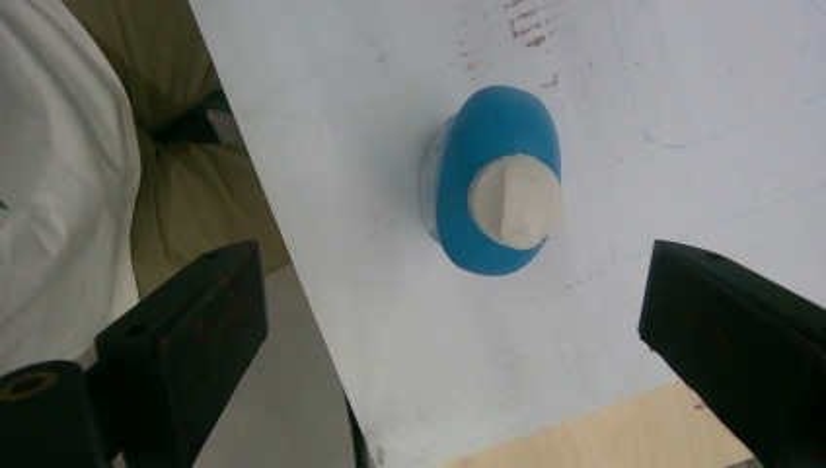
- How wide is the white cap, for grasping purposes? (in centimeters) A rough figure will do. Say it as you would aloud.
- Three centimetres.
- What's the range from the camera to the white cap? (in centimeters) A rough figure will do. Say it as you would aloud.
- Fourteen centimetres.
